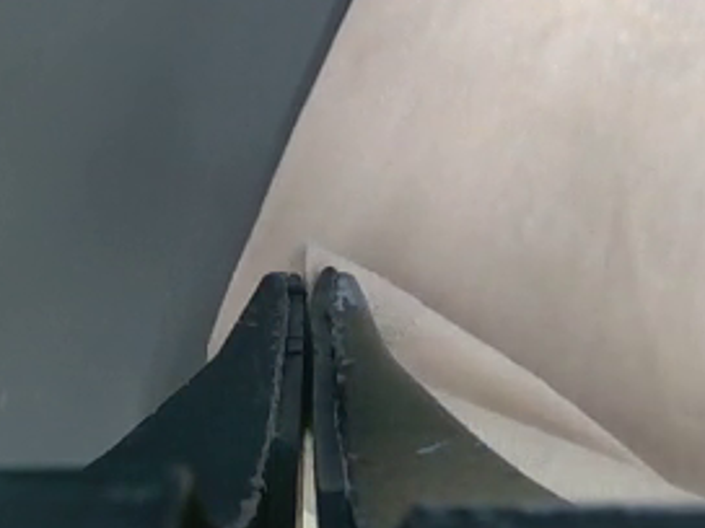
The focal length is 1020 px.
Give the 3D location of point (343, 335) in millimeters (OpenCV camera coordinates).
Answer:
(-1, 8, 116)

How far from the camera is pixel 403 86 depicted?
0.224 metres

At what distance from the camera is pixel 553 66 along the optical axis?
0.755ft

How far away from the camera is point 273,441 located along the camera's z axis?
8.7 centimetres

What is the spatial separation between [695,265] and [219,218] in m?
0.110

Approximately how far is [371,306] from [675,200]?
0.250ft

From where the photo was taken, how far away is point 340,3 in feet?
0.735

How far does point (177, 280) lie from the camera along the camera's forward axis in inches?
8.62

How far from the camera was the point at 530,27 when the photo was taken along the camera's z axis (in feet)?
0.751

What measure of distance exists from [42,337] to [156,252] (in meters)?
0.030

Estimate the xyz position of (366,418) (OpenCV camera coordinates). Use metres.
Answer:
(0.001, 0.014, 0.093)

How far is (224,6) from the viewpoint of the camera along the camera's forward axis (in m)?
0.219

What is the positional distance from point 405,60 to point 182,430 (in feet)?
0.490

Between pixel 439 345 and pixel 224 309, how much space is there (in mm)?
47

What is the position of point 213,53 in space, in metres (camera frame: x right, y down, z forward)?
(-0.031, -0.046, 0.219)

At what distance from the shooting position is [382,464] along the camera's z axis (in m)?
0.081

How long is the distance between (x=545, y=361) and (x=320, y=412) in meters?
0.142

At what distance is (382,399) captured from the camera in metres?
0.097
